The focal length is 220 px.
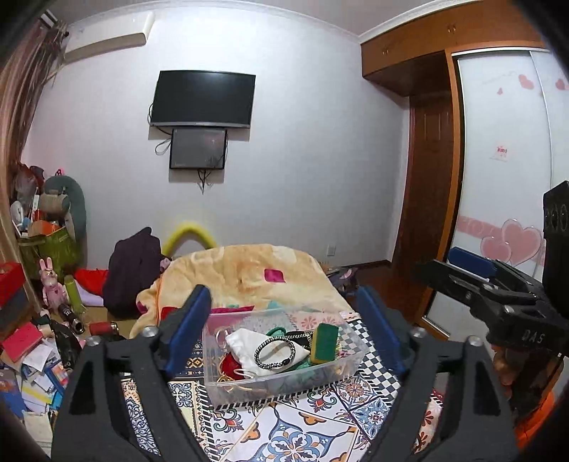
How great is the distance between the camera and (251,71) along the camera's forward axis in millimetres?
1374

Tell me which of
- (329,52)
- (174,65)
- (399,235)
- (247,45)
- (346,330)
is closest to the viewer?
(346,330)

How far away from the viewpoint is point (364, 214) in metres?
2.141

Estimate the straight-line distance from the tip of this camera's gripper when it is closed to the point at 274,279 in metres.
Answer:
0.767

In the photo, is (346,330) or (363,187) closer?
(346,330)

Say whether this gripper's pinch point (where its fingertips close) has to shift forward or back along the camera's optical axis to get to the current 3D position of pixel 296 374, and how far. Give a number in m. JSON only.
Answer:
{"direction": "forward", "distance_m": 0.128}

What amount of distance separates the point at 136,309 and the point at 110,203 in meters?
1.060

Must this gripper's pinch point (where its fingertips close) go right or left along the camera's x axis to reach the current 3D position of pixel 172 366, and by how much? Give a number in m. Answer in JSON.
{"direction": "left", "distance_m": 0.047}

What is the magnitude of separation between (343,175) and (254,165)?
82.7 centimetres

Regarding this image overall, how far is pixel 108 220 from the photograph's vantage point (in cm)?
126.8

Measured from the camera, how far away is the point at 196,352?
1.149 ft

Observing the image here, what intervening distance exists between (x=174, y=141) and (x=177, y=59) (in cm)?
69.9

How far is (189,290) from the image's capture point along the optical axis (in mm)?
749

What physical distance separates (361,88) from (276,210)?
149.4 centimetres

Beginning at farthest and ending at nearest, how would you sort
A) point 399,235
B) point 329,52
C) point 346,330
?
point 399,235 > point 329,52 > point 346,330

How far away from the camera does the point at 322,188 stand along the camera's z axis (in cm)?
187.9

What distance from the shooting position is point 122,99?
42.02 inches

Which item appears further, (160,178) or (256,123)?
(256,123)

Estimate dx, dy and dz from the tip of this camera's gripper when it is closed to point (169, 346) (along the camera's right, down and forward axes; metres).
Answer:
(-0.049, 0.015, -0.056)

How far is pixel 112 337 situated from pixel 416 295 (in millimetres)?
2341

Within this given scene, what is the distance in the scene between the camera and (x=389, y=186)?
218.5 cm

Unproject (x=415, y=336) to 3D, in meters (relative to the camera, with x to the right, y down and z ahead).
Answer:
(0.059, 0.049, 0.078)

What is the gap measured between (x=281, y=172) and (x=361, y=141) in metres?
0.877

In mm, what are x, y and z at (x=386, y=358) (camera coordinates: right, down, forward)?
(48, 60, 81)

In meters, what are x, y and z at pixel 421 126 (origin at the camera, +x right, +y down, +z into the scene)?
(1.483, -1.121, 1.848)

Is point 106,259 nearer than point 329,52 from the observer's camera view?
Yes

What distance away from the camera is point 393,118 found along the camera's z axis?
197.8 centimetres
